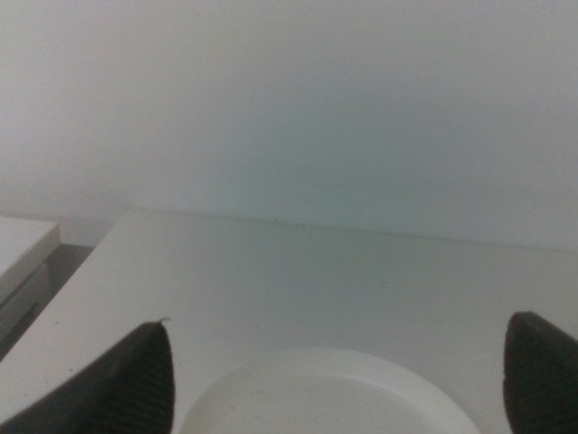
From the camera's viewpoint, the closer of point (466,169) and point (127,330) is point (127,330).
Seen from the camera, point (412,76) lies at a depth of 576 mm.
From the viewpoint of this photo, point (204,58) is 587 mm away.
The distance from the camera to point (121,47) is 590 mm.
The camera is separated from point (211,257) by 573 mm.
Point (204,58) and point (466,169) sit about 316 mm from each other.
